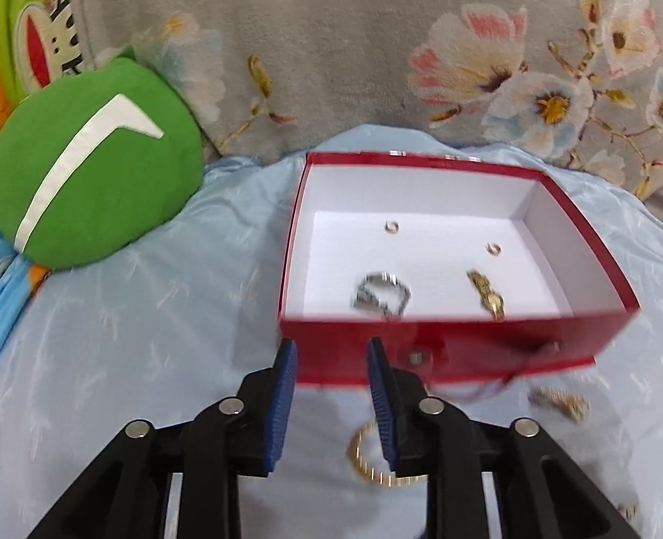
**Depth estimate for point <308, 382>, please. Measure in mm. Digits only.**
258

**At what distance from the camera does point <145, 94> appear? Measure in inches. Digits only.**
14.3

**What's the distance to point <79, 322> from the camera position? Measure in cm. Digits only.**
28.5

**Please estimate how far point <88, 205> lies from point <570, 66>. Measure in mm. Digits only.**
734

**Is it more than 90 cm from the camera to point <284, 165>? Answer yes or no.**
no

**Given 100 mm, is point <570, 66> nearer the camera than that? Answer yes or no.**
no

